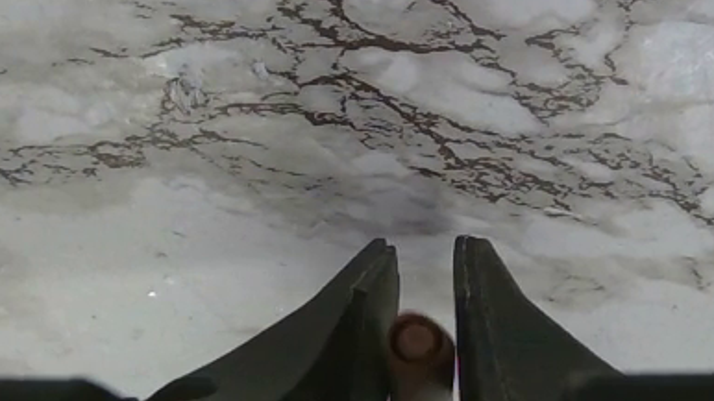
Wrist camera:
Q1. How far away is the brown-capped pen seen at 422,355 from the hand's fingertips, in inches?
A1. ~1.2 in.

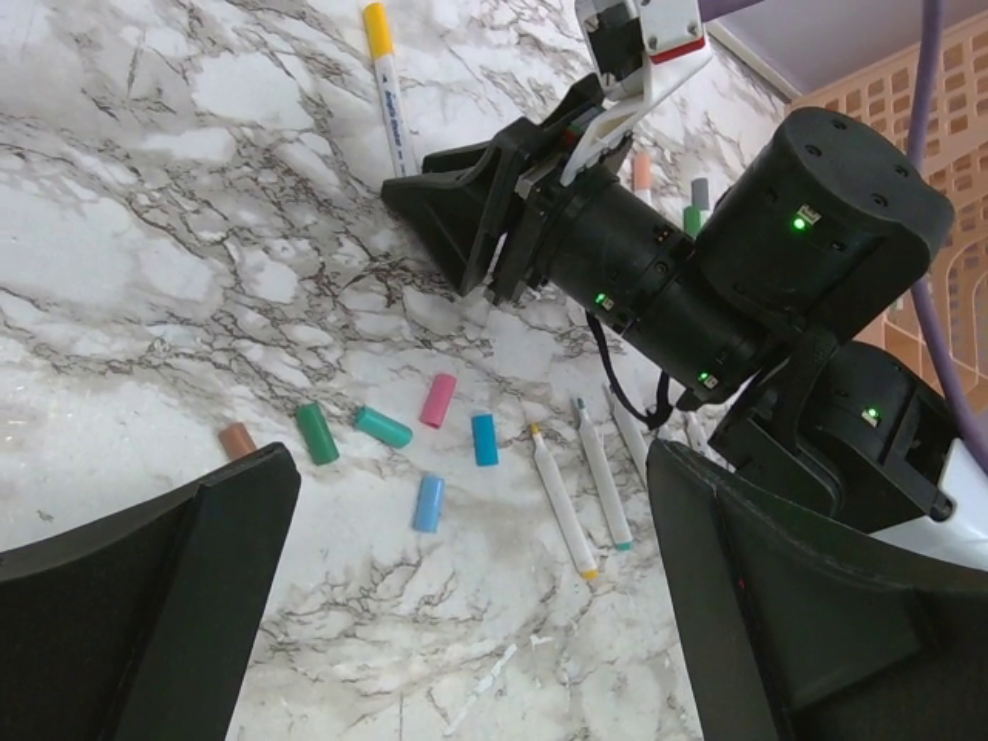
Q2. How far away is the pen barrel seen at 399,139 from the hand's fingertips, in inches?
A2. ~10.3 in.

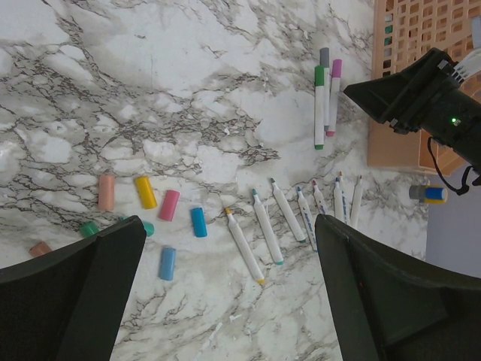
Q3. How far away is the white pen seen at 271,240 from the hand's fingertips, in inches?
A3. ~9.5 in.

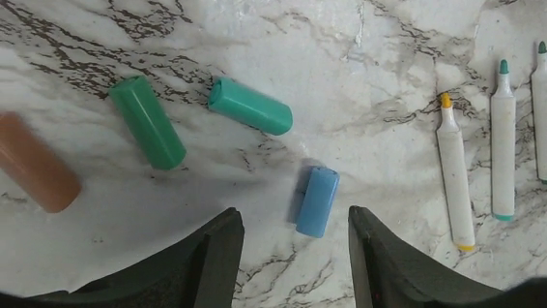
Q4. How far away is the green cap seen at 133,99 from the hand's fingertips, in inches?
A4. ~2.8 in.

